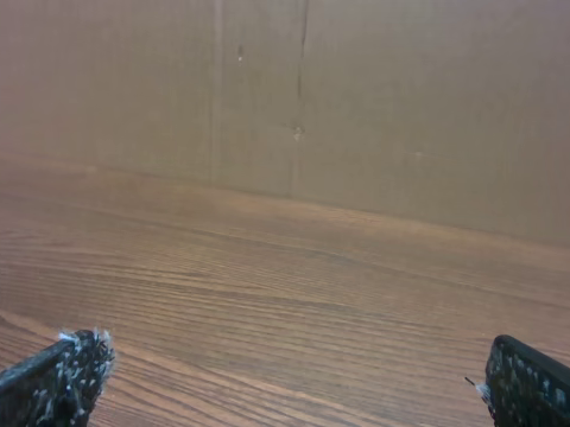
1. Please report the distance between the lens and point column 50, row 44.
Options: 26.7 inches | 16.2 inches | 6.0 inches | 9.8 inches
26.7 inches
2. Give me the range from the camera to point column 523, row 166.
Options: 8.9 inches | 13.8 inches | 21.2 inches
21.2 inches
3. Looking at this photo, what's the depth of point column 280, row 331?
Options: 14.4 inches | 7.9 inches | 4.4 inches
14.4 inches
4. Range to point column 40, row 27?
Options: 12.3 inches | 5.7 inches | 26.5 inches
26.5 inches
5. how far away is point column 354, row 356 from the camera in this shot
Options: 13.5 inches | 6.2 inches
13.5 inches
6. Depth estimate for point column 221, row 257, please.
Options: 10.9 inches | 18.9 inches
18.9 inches
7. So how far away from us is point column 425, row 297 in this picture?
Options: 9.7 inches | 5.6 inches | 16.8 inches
16.8 inches
